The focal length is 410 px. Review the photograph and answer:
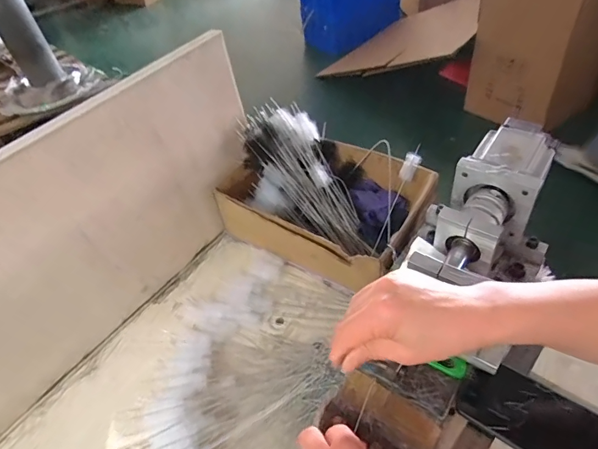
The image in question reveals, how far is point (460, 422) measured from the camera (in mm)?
434

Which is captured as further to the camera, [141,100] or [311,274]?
[311,274]

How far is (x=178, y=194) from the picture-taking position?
1.913 feet

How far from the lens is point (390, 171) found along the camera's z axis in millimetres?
625

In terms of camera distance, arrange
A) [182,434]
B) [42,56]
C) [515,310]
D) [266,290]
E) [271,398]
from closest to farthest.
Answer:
[515,310], [182,434], [271,398], [266,290], [42,56]

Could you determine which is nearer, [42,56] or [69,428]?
[69,428]

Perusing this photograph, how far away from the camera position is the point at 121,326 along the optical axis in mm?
584

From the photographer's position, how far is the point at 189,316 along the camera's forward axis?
559 millimetres

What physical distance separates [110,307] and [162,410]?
18.4 cm

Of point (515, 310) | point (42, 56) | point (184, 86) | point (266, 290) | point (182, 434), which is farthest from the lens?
point (42, 56)

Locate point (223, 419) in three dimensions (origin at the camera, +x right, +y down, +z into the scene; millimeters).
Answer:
(-81, 211, 453)

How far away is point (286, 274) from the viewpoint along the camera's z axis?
0.596 metres

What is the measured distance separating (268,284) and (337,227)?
5.00 inches

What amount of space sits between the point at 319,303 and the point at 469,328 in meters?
0.291

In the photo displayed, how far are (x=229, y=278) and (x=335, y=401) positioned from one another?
257 mm

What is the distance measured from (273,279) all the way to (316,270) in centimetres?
6.2

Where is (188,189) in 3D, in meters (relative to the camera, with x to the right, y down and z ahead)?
(-0.155, -0.050, 0.594)

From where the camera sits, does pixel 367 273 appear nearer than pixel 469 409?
No

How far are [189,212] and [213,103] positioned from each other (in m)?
0.157

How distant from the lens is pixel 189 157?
0.578m

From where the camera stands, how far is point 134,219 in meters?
0.547

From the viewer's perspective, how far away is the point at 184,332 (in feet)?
1.779

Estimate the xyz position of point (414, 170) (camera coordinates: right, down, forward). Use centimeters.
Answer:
(16.5, -7.7, 58.4)
